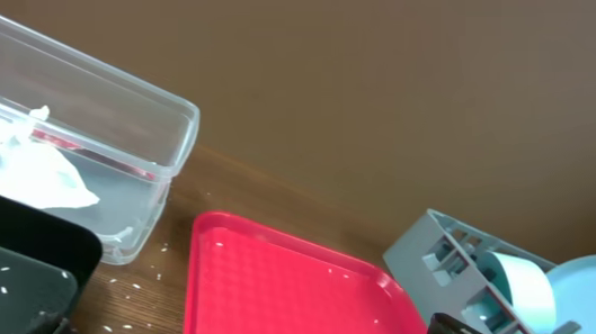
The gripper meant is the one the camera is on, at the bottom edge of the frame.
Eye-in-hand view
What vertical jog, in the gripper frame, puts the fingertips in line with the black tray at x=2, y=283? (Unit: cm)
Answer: Down: 9.2 cm
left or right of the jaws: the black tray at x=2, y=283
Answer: Left
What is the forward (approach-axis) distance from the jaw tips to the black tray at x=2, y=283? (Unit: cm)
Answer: Roughly 13.4 cm
